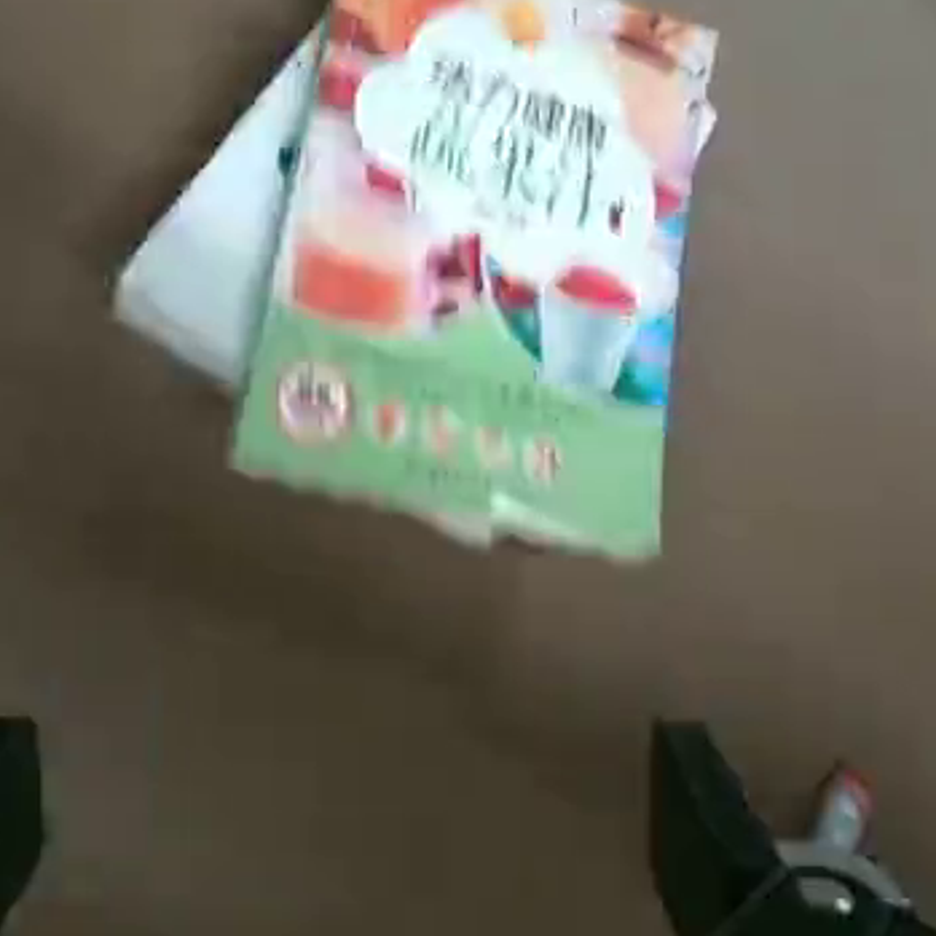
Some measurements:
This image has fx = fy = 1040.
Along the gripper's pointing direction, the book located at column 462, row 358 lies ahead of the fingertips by 26.6 centimeters.
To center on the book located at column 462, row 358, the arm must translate right.
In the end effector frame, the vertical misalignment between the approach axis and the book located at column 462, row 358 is 3.3 centimeters up.
